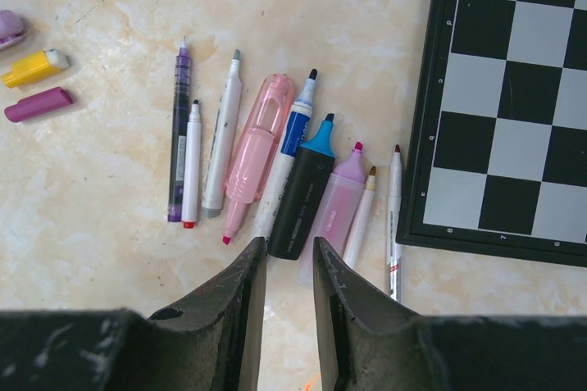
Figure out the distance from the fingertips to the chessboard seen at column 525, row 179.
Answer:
16.9 cm.
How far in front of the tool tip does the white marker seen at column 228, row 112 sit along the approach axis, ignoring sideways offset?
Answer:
It's 11.1 cm.
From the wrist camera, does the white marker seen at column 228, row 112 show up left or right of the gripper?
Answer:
For the white marker seen at column 228, row 112, it's left.
